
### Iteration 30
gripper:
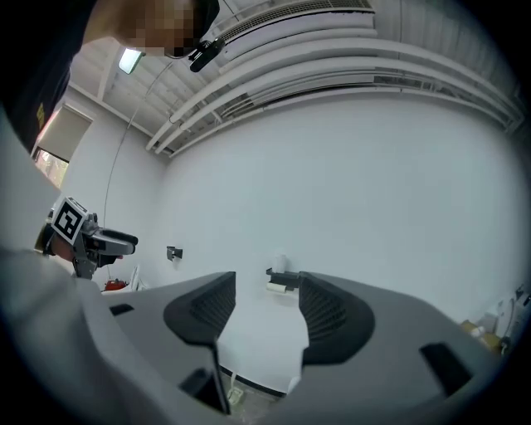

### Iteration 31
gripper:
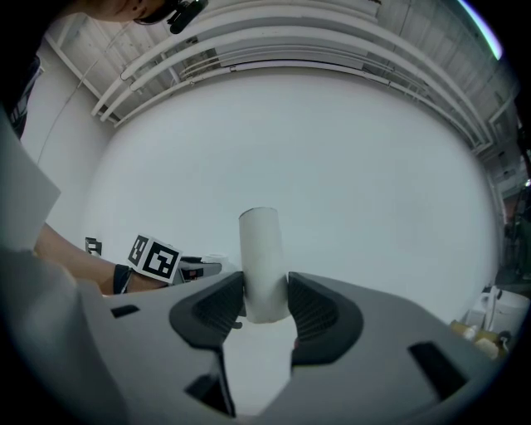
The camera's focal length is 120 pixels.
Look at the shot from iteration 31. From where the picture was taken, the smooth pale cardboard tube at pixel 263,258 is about 0.106 meters away.
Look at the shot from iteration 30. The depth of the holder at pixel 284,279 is 0.606 meters.
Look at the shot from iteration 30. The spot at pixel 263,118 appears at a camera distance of 1.086 meters.
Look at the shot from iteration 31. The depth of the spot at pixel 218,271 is 0.271 meters.
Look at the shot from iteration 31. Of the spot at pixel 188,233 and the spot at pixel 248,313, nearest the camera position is the spot at pixel 248,313.
